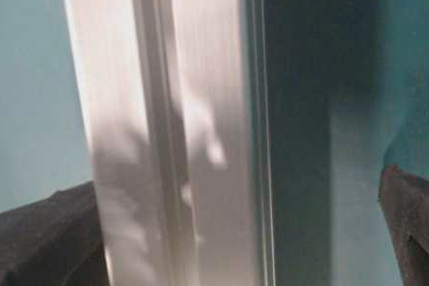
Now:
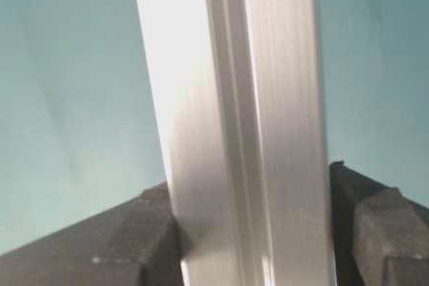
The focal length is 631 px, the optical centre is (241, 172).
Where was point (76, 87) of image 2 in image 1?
out of view
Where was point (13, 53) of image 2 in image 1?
out of view
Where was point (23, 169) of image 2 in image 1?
out of view
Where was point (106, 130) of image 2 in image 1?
out of view
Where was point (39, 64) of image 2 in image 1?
out of view
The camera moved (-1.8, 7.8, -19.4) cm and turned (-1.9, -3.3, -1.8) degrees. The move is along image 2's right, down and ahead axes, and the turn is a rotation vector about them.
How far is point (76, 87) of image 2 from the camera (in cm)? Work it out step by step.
In image 1: out of view, so can't triangulate
Depth by eye ≈ 39.5 cm
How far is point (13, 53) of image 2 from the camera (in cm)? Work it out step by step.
In image 1: out of view, so can't triangulate
Depth by eye ≈ 39.0 cm
